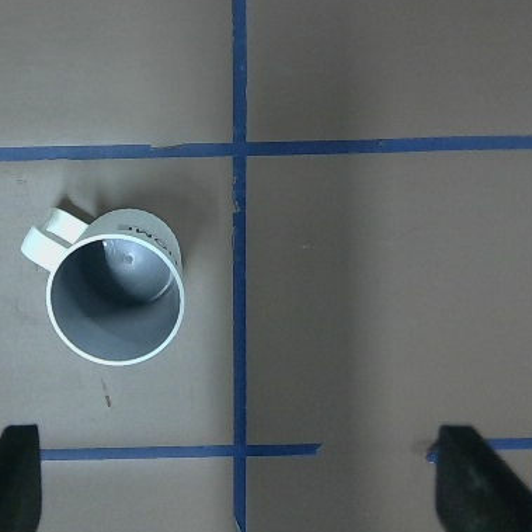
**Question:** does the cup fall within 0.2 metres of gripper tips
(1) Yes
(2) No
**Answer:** 2

